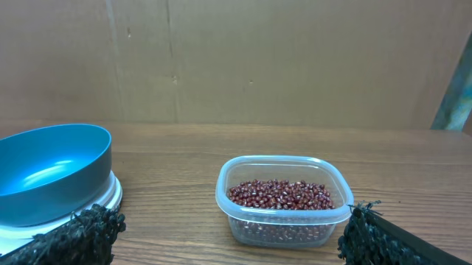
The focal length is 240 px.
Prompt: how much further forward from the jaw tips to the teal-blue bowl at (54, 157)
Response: 24.7 centimetres along the approach axis.

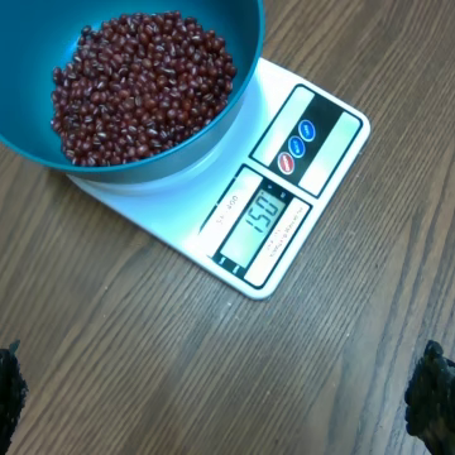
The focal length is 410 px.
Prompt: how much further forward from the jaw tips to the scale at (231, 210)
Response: 18.3 centimetres along the approach axis.

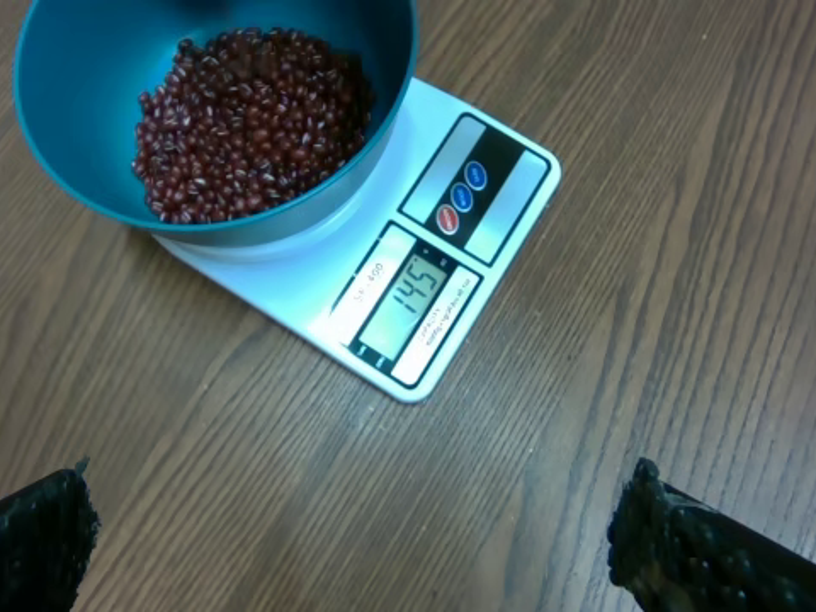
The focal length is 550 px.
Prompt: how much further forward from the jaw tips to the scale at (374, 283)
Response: 18.3 centimetres along the approach axis.

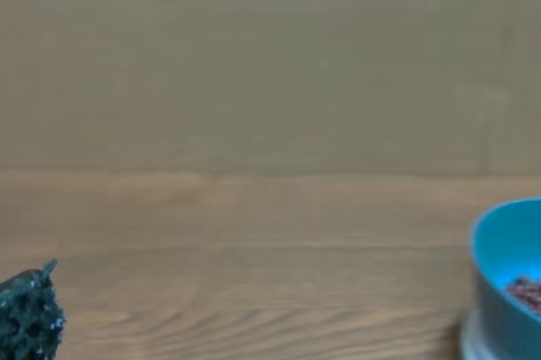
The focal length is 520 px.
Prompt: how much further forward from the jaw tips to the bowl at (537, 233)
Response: 25.5 centimetres along the approach axis.

